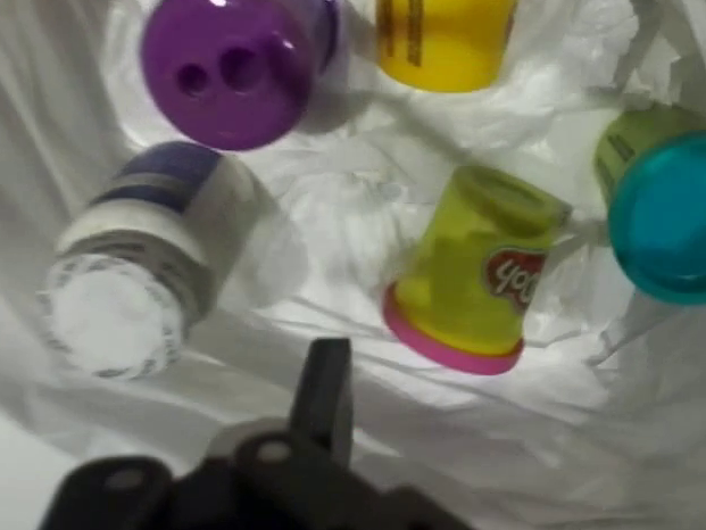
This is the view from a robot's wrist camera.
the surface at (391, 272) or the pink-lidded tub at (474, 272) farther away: The surface at (391, 272)
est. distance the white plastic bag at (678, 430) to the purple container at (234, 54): 19.8 centimeters
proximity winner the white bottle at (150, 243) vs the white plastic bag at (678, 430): The white bottle
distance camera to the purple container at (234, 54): 21.7 centimeters
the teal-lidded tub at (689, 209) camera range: 22.1 centimeters
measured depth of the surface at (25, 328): 23.8 centimeters
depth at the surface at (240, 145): 22.8 centimeters
